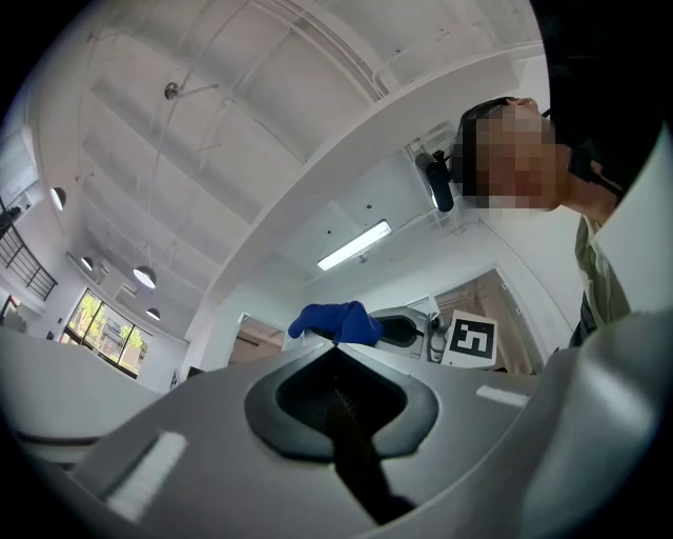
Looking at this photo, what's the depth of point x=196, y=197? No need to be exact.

2.1 m

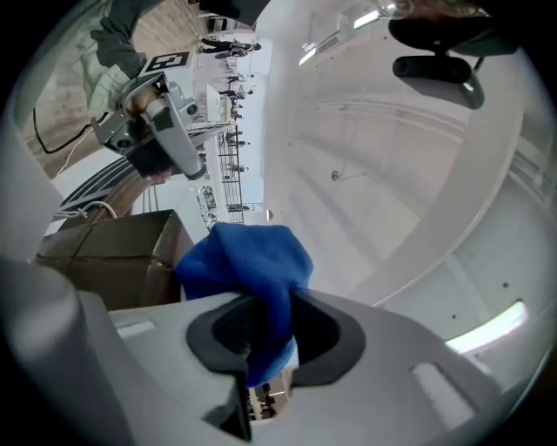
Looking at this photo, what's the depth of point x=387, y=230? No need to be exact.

1.9 m

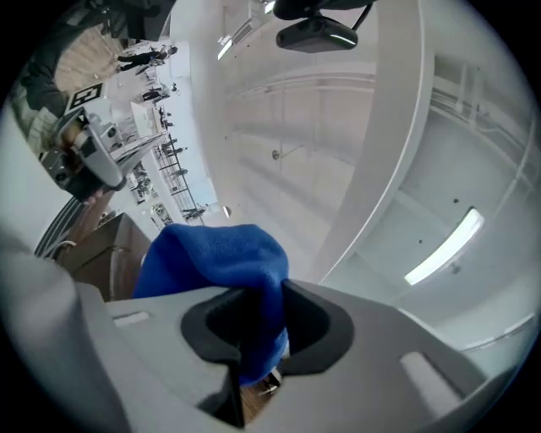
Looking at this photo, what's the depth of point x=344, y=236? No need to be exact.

0.9 m

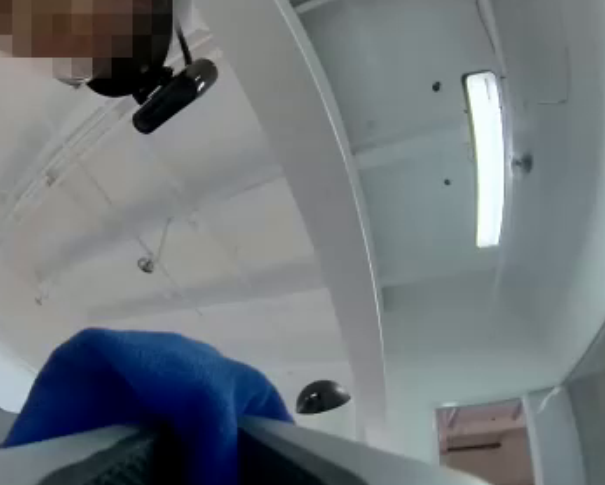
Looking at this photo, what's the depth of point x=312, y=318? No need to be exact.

3.4 m

